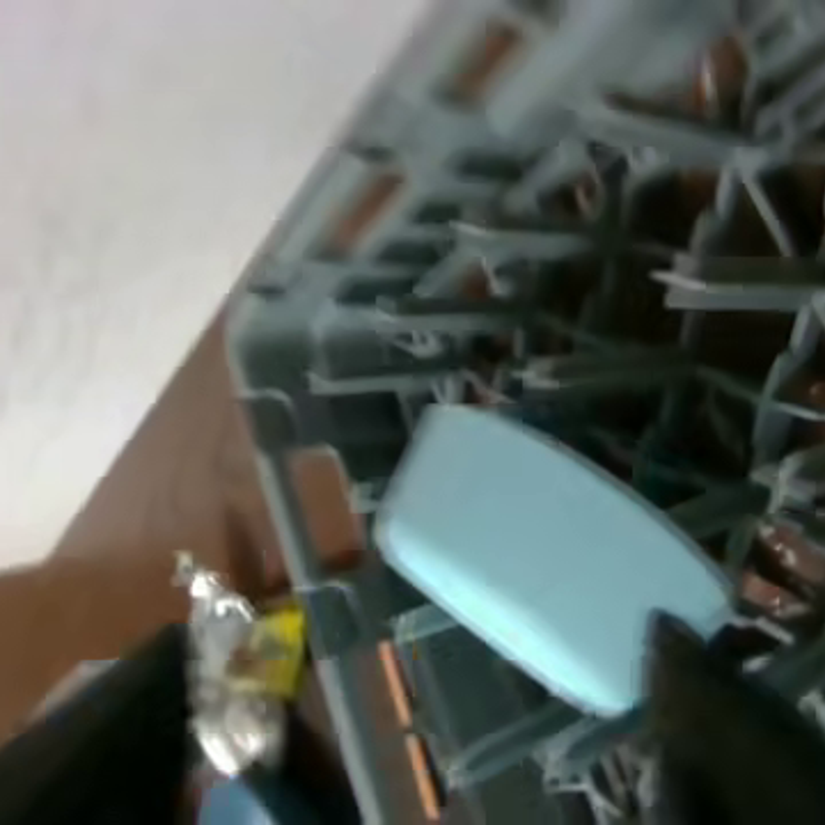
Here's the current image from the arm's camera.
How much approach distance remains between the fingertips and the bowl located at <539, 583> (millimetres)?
~96 mm
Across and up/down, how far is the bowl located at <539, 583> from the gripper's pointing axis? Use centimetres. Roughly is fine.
4 cm right, 6 cm down
